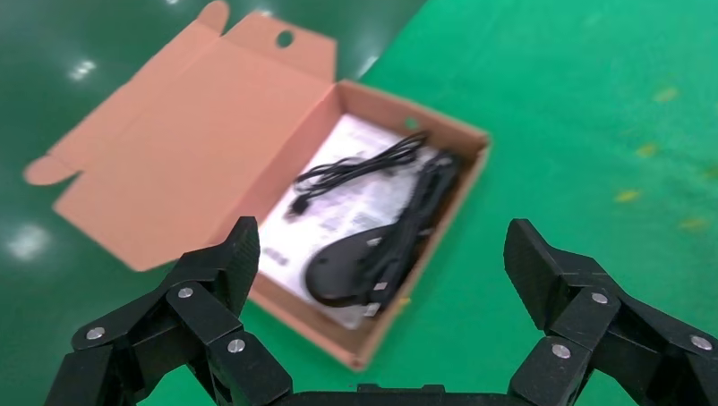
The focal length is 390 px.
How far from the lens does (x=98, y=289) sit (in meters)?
0.39

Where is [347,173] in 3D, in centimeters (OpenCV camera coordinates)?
(-1.2, -3.2, 41.1)

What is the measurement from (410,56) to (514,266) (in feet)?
1.28

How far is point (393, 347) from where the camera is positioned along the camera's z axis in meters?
0.33

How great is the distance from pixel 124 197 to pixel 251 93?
0.571 feet

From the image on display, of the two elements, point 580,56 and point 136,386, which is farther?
point 580,56

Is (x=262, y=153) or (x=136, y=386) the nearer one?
(x=136, y=386)

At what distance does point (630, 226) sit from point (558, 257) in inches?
11.17

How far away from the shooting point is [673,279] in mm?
321

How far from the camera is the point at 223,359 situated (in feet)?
0.28

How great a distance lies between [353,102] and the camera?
0.43 metres

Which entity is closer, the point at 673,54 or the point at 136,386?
the point at 136,386

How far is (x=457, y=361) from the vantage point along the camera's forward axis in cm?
31.6

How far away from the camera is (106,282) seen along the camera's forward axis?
396 mm

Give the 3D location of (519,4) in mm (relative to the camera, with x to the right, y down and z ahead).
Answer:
(204, -252, 491)

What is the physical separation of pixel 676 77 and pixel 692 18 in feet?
0.31

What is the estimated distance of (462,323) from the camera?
32.9cm

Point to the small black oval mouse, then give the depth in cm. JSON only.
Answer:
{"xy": [342, 272], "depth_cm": 35.1}
